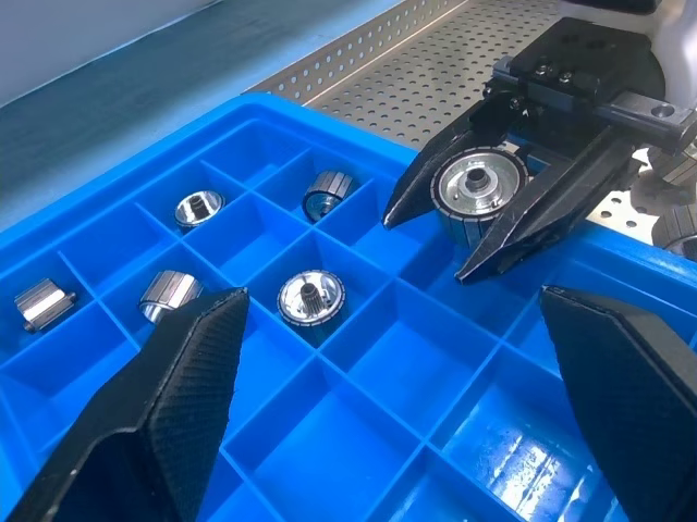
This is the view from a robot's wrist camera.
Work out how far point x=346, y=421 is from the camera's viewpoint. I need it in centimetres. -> 19.0
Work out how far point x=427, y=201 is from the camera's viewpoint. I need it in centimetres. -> 18.3
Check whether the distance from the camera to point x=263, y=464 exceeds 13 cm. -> yes
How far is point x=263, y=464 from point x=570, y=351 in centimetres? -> 14.4
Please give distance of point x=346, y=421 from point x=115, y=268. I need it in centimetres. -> 17.1
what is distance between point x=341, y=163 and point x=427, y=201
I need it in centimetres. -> 9.3
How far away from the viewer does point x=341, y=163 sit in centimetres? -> 26.1
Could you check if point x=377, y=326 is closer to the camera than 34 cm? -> yes
